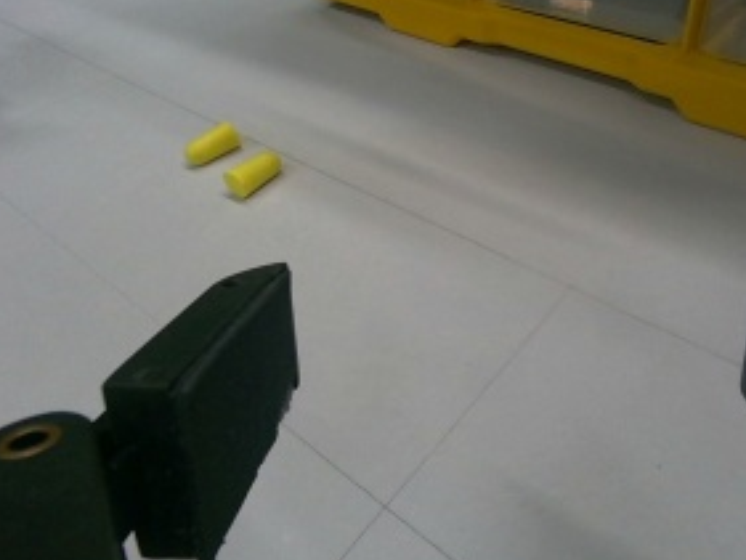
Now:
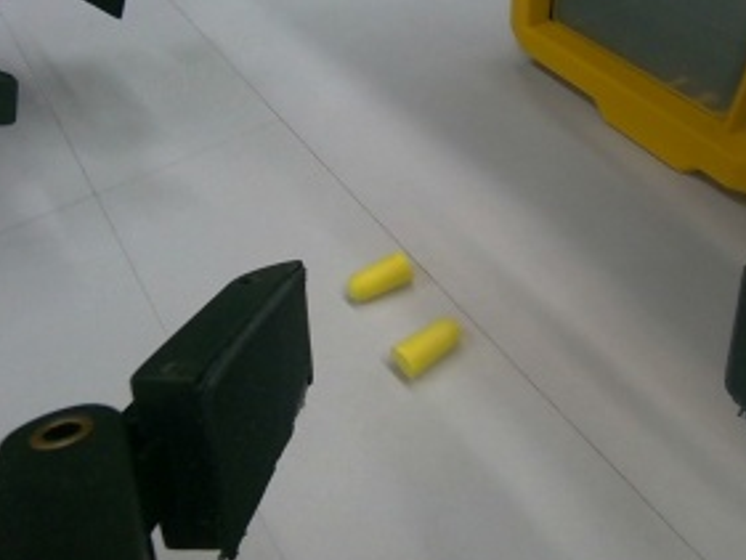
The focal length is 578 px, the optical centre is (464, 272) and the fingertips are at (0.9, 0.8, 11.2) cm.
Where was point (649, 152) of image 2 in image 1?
[427, 39]
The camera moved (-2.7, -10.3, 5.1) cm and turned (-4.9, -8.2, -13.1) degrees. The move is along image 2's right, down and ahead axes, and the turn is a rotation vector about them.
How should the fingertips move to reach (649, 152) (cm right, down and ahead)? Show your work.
Same point in image 1: (427, 39)
Lens distortion: small
With the camera's turn undone = (427, 39) rotated by (4.9, 8.2, 13.1) degrees = (572, -15)
Shift in y = -15 − 152 = -167 px
Pixels from centre = -15 − 272 = -287 px
Depth = (focal length × move down − pixels from centre × move ahead) ÷ shift = (578 × (-10.3) − (-287) × 5.1) ÷ (-167) = (-5953.4 − (-1463.7)) ÷ (-167) = -4489.7 ÷ (-167) = 26.9 cm
Right of the camera = (x − centre x) × depth ÷ focal length = (649 − 464) × 26.9 ÷ 578 = 8.6 cm
Down from the camera = (y − centre y) × depth ÷ focal length = (152 − 272) × 26.9 ÷ 578 = -5.6 cm
Offset = (right, down, depth) − fingertips = (8.6, -5.6, 26.9) − (0.9, 0.8, 11.2) = (7.7, -6.4, 15.7) cm
Is that point where the fingertips would close? no
